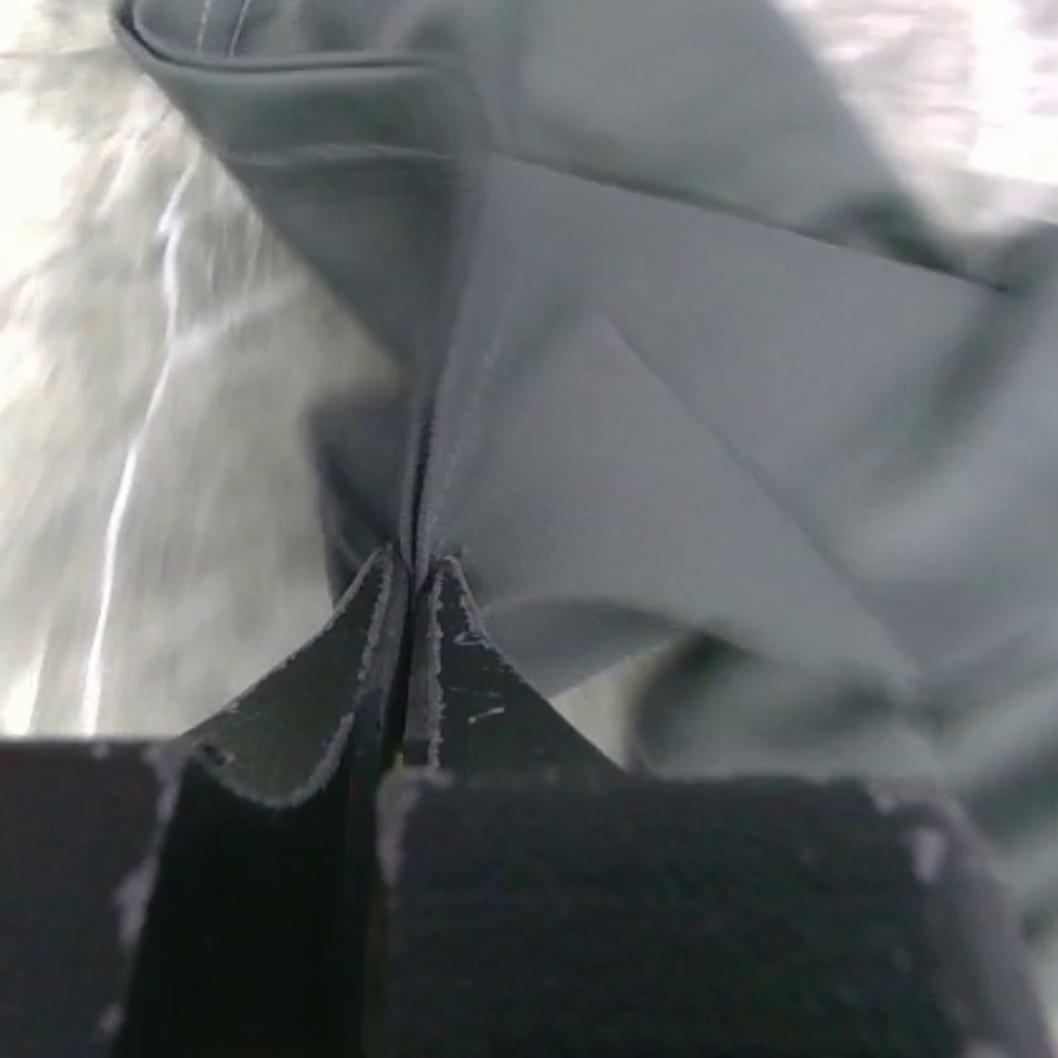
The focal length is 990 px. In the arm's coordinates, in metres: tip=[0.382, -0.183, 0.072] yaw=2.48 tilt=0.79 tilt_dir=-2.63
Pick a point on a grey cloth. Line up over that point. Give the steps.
Grey cloth: at (943, 517)
Going straight down, the gripper lands at: (332, 503)
Offset right in the picture ≈ 0.159 m
Offset up in the picture ≈ -0.013 m
Picture right, in the arm's axes = (cos(yaw), sin(yaw)) = (cos(2.48), sin(2.48)) = (-0.789, 0.614)
Picture up, in the arm's axes = (-sin(yaw), cos(yaw)) = (-0.614, -0.789)
Move = offset right × picture right + offset up × picture up = 0.159 × (-0.789, 0.614) + (-0.013) × (-0.614, -0.789) = (-0.117, 0.108) m
Goal = tip + move = (0.382, -0.183) + (-0.117, 0.108) = (0.265, -0.075) m
Distance to move = √((-0.117)² + 0.108²) = 0.159 m
Lined up to begin with (within 0.02 m)? 0.159 ≥ 0.02, so no
